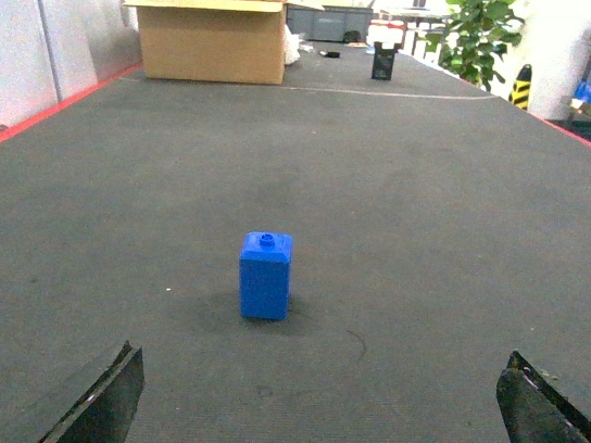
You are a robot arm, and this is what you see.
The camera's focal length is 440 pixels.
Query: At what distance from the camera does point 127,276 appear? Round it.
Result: It's roughly 47 centimeters from the lens.
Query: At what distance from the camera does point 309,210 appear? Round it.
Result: It's roughly 65 centimeters from the lens.
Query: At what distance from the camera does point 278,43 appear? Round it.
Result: It's roughly 140 centimeters from the lens.
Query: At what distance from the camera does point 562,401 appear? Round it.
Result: It's roughly 8 centimeters from the lens.
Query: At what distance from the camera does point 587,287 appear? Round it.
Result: It's roughly 50 centimeters from the lens.
